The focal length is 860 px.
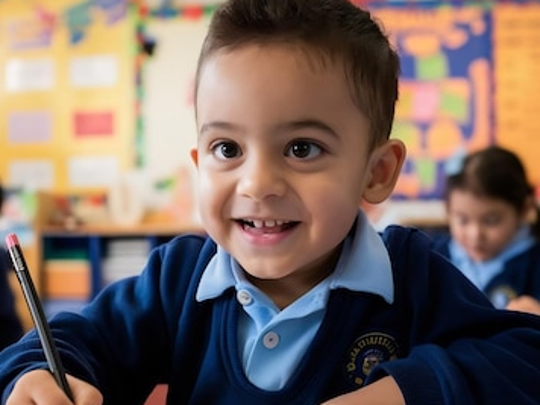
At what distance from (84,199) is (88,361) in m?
3.66

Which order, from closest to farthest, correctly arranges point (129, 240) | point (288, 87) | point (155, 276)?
point (288, 87), point (155, 276), point (129, 240)

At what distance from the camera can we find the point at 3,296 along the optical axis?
2.31 meters

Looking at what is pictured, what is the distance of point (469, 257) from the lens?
2.52m

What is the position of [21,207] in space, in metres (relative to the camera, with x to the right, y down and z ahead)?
(-1.23, 0.02, 4.19)

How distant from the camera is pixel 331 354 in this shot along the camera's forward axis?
2.74 feet

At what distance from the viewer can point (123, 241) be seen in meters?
3.99

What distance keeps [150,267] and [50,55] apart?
12.4 ft

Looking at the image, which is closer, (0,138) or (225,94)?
(225,94)

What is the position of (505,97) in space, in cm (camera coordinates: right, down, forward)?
(112, -50, 424)

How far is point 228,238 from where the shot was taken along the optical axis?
828mm

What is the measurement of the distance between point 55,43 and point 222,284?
12.6ft

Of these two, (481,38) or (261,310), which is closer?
(261,310)

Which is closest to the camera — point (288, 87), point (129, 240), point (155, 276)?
point (288, 87)

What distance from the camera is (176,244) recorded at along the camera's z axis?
939 millimetres

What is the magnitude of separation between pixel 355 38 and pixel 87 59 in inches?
149

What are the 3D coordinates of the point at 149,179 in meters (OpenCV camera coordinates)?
(-0.61, -0.12, 4.33)

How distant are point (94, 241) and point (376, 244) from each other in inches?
125

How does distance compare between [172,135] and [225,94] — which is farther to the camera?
[172,135]

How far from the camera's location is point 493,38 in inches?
167

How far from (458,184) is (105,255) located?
1.99m

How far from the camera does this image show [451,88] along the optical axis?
4.24 m

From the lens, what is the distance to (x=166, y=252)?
93 centimetres
